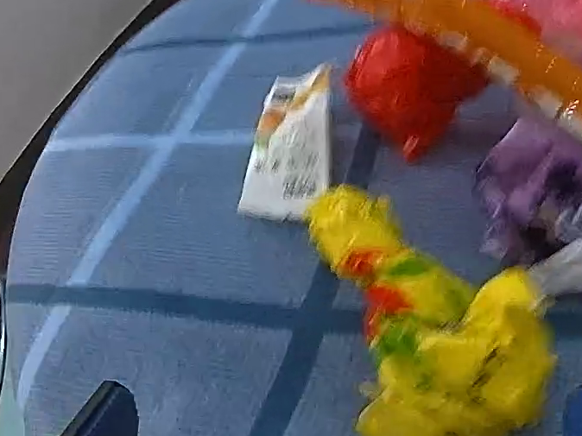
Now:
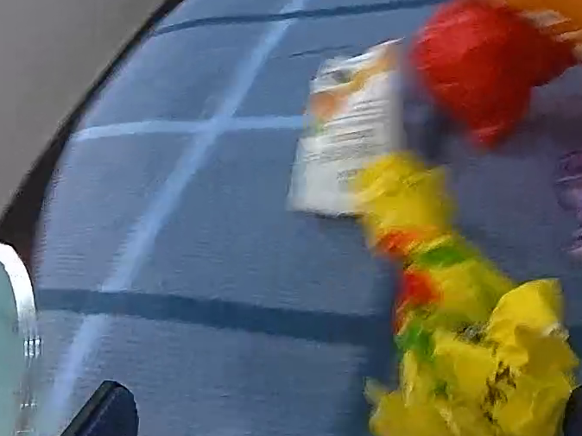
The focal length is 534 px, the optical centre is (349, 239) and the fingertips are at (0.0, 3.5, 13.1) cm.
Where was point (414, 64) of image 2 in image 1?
[346, 84]
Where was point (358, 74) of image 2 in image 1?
[301, 93]
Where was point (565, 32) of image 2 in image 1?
[475, 53]
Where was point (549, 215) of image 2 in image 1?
[470, 218]
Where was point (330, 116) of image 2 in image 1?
[276, 131]
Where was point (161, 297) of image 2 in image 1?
[122, 291]
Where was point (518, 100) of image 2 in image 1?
[441, 117]
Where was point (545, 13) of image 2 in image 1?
[455, 37]
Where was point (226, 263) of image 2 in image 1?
[180, 260]
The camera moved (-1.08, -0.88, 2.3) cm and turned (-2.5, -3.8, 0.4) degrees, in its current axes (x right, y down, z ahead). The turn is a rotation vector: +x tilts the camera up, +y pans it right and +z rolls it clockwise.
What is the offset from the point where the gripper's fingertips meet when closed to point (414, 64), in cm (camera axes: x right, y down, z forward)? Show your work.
In image 1: (346, 84)
Lens distortion: too large to triangulate
Depth ≈ 20.0 cm
Right of the camera ≈ 2.5 cm
Down from the camera ≈ -6.9 cm
Offset = (right, down, depth) − fingertips = (2.5, -6.9, 20.0) − (0.0, 3.5, 13.1) = (2.5, -10.4, 6.9) cm
Between the fingers? no
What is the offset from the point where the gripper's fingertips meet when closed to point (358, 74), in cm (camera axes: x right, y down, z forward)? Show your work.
In image 1: (301, 93)
Lens distortion: too large to triangulate
Depth ≈ 21.5 cm
Right of the camera ≈ 0.4 cm
Down from the camera ≈ -6.9 cm
Offset = (right, down, depth) − fingertips = (0.4, -6.9, 21.5) − (0.0, 3.5, 13.1) = (0.4, -10.4, 8.4) cm
Between the fingers? no
